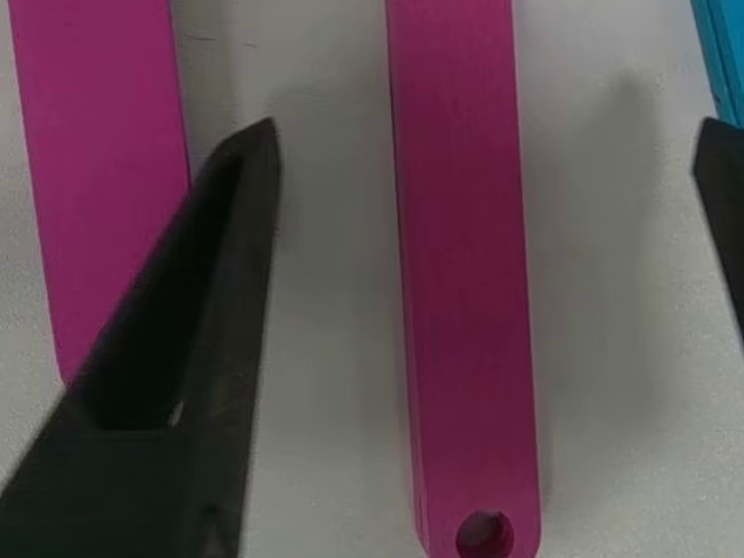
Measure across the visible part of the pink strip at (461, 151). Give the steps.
Real size ≈ 1.9 cm
Opposite edges: (394, 156), (520, 148)
Size in pixels = √((520 − 394)² + (156 − 148)²) = 126 px
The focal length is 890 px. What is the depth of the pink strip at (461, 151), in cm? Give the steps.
Distance from the camera = focal length × real size ÷ size in pixels = 890 × 1.9 ÷ 126 = 13.4 cm
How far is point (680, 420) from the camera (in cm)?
14.5
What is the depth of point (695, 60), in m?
0.144
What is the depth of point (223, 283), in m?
0.098
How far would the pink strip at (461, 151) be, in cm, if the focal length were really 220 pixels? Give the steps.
Distance from the camera = focal length × real size ÷ size in pixels = 220 × 1.9 ÷ 126 = 3.3 cm
